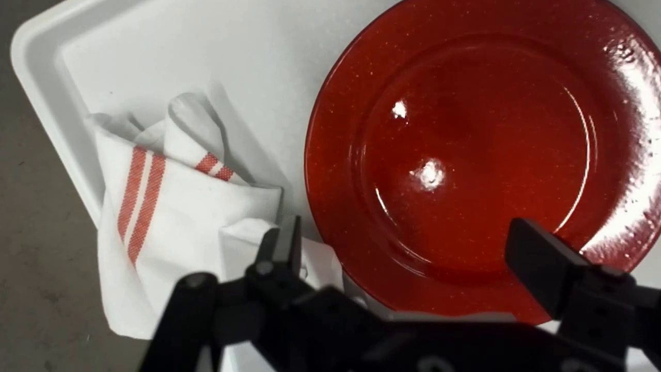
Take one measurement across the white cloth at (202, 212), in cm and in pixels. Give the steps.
Actual size ≈ 14.4 cm
Endpoints: (100, 221), (278, 207)
Apparent size = sqrt((278 - 100)^2 + (221 - 207)^2) = 179 px
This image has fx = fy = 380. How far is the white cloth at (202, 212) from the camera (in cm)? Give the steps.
Distance from the camera = focal length * actual size / apparent size = 380 * 14.4 / 179 = 30.6 cm
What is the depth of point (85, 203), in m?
0.315
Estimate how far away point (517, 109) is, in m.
0.274
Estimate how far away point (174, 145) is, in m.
0.276
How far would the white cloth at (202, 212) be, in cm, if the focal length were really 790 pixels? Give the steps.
Distance from the camera = focal length * actual size / apparent size = 790 * 14.4 / 179 = 63.6 cm
